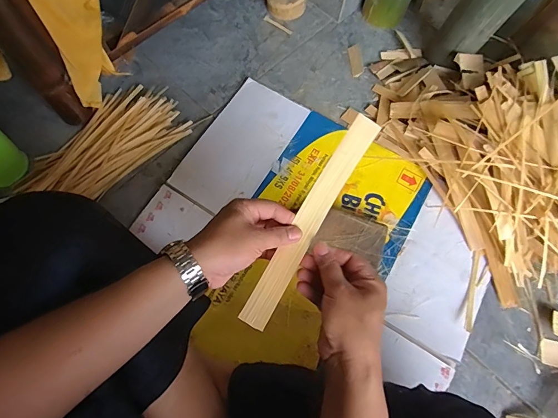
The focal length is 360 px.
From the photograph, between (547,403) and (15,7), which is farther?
(547,403)

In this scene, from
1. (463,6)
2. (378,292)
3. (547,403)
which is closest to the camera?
(378,292)

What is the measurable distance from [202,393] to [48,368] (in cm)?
19.8

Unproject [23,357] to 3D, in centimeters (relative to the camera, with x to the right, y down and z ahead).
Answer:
(-21.3, 12.2, 29.3)

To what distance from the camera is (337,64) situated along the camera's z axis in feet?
2.468

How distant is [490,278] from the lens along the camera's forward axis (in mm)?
622

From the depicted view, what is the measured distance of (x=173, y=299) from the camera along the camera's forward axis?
371 mm

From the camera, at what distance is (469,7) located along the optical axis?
624 millimetres

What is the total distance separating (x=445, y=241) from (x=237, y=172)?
36.8cm

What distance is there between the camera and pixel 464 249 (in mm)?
635

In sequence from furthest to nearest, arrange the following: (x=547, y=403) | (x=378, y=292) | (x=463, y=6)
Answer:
(x=463, y=6) → (x=547, y=403) → (x=378, y=292)

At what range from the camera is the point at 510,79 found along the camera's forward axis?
0.654 metres

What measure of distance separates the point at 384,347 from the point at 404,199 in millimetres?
246

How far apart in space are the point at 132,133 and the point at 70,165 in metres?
0.119

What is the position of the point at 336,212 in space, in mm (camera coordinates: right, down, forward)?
(90, 4, 606)

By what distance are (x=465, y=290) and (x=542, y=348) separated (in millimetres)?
129

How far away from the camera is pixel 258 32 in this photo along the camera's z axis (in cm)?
76.9

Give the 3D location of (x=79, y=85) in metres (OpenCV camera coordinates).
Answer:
(-0.339, -0.210, 0.577)

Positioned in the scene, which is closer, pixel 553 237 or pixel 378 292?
pixel 378 292

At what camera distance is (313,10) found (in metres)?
0.804

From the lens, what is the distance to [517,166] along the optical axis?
601mm

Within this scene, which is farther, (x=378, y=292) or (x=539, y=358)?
(x=539, y=358)

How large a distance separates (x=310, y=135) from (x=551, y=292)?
1.525 ft
